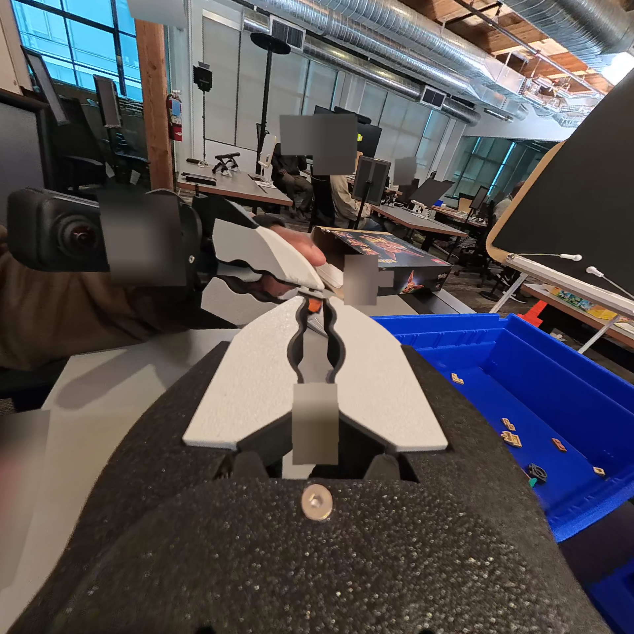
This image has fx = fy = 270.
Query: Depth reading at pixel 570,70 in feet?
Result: 13.3 feet
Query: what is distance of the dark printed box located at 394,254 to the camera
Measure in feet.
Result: 2.2 feet
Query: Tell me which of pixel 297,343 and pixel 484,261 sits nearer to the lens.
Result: pixel 297,343
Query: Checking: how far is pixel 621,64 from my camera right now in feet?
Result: 9.6 feet
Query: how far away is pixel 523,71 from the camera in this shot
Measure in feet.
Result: 15.3 feet
